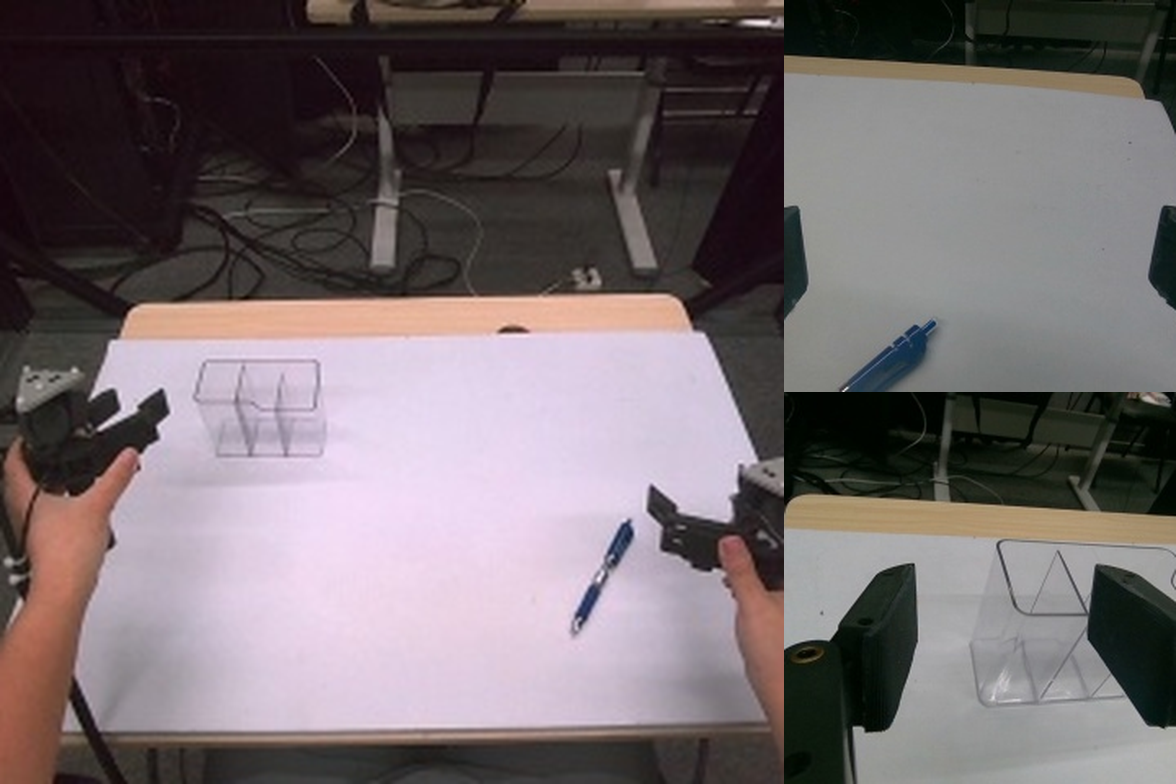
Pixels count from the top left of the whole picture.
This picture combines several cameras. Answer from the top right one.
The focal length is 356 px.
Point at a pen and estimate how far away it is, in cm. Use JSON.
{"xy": [894, 361], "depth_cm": 18.0}
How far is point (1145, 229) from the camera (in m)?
0.247
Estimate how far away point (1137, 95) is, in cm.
41.9
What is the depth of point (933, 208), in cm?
27.0
